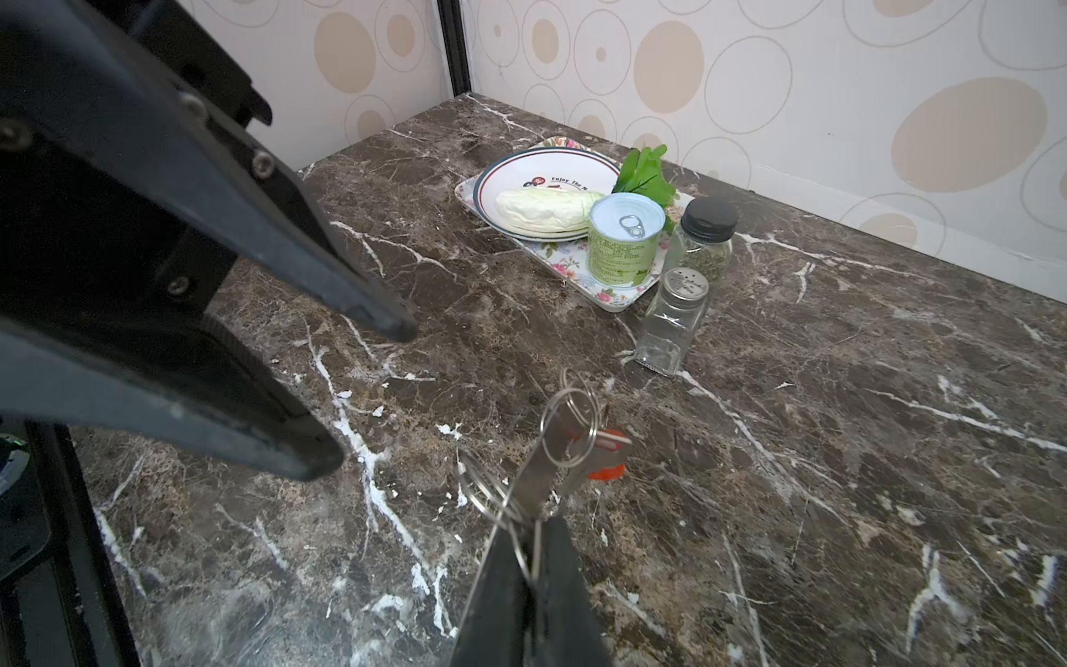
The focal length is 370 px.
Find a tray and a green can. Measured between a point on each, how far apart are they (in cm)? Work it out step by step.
Tray: at (564, 255), depth ~ 43.7 cm
Green can: at (628, 218), depth ~ 37.3 cm
Difference in the image plane ~ 6.2 cm
Depth difference = 43.7 - 37.3 = 6.4 cm
Straight-line distance = sqrt(difference in the image plane**2 + depth difference**2) = sqrt(6.2**2 + 6.4**2) = 8.9 cm
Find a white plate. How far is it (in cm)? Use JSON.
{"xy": [539, 168], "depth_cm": 53.5}
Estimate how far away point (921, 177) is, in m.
0.421
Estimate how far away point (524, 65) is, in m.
0.681
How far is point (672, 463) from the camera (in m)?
0.290
